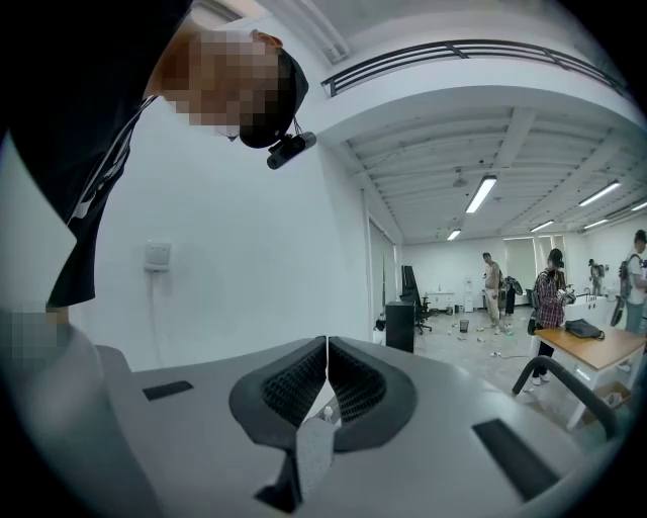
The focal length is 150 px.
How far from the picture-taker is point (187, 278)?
1.341 ft

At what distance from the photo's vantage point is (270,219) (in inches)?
28.58

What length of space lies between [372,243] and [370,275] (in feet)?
3.69

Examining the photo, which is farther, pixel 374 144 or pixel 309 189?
pixel 374 144

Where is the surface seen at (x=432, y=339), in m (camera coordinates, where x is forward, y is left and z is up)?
(2.749, -2.246, -1.693)

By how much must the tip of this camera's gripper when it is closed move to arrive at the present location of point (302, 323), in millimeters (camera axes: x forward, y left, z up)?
(762, 151, -314)

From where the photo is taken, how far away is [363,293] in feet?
5.76

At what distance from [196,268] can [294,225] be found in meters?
0.56

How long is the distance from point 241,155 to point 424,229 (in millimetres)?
4650

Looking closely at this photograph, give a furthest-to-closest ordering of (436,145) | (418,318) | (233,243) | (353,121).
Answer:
1. (418,318)
2. (436,145)
3. (353,121)
4. (233,243)

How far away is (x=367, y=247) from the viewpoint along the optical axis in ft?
6.34

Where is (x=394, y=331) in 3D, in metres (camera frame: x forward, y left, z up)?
(1.934, -0.917, -0.973)

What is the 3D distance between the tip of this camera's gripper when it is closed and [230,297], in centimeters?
58.6

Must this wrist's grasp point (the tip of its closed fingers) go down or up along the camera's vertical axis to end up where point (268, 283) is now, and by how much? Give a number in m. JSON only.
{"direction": "down", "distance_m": 0.052}

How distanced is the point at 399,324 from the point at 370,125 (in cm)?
226.2

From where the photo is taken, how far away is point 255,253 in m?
0.65

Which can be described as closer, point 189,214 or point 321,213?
point 189,214

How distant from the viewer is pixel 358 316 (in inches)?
62.05

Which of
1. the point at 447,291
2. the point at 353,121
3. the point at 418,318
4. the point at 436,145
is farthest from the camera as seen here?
the point at 447,291

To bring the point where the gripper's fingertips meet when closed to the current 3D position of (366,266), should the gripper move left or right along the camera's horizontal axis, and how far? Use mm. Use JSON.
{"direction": "right", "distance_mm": 478}

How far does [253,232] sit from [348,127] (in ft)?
3.73

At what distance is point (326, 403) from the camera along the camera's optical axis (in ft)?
3.11

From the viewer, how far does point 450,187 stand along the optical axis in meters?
2.00

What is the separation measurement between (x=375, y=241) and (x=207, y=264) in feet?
9.67

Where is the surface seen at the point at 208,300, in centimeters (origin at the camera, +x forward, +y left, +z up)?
(46.3, 44.0, -14.3)

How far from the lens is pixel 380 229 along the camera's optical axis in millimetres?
3301

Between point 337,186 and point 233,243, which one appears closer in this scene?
point 233,243
